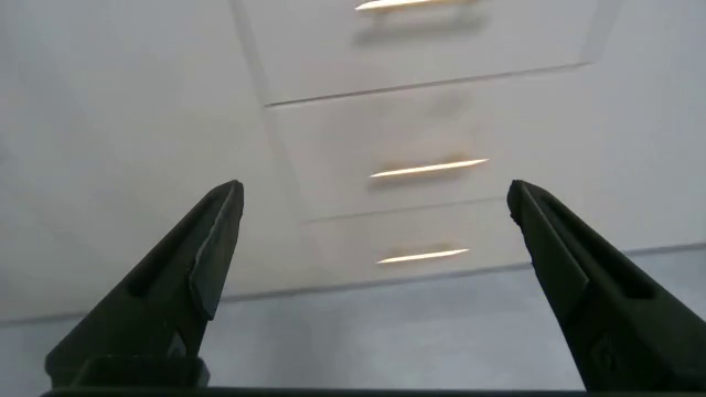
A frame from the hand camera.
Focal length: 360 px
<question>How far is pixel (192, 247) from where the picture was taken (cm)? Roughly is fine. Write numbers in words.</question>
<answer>Nine centimetres.</answer>
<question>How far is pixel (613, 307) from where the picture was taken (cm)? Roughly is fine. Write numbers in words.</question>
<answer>Eight centimetres.</answer>
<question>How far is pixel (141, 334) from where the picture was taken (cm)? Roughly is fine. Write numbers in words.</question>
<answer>Seven centimetres.</answer>
